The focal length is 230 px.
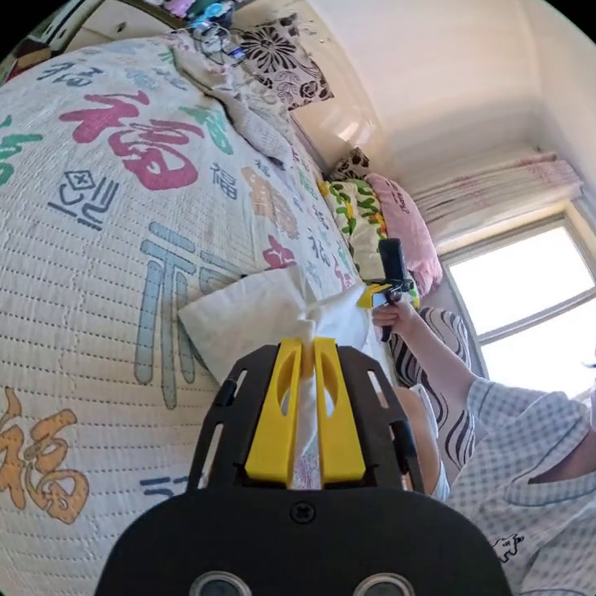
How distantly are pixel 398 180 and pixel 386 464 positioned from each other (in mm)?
2858

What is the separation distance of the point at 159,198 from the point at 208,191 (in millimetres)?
114

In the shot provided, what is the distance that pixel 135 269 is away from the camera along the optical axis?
0.191 metres

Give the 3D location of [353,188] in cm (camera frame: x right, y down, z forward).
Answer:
(40.1, -83.3, 160.4)

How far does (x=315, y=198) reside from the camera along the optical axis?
3.640 ft

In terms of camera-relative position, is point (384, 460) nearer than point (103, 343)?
Yes

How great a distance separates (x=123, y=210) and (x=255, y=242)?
24.9 cm

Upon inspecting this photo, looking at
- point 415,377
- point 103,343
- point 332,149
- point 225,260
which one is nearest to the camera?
point 103,343

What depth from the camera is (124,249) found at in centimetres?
18.6

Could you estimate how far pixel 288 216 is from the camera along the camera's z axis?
0.647 m

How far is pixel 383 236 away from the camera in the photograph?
1.515 m

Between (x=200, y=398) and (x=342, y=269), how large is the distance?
84.4 centimetres

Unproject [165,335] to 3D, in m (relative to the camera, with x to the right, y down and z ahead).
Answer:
(-0.125, 0.031, 0.193)

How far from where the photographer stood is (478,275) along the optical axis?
1.887 meters

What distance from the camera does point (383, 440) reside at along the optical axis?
0.061 meters

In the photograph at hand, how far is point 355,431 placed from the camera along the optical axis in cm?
6.6

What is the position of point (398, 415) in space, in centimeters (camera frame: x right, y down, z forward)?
(3.6, 4.1, 7.0)

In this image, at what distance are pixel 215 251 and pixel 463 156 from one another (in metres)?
3.032

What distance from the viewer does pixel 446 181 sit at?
195.3 cm

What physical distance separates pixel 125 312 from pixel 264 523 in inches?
7.73

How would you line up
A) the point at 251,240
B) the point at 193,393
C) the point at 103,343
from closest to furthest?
the point at 103,343
the point at 193,393
the point at 251,240

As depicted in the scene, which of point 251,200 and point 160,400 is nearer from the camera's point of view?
point 160,400

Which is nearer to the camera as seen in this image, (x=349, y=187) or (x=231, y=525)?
(x=231, y=525)
